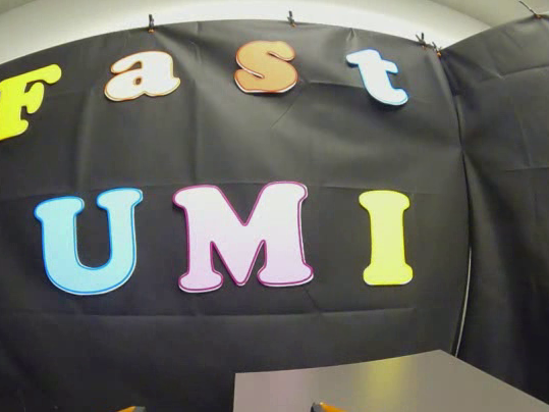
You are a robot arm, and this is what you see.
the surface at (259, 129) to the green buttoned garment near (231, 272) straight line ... No green buttoned garment in view.
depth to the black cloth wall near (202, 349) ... 30.0 inches.
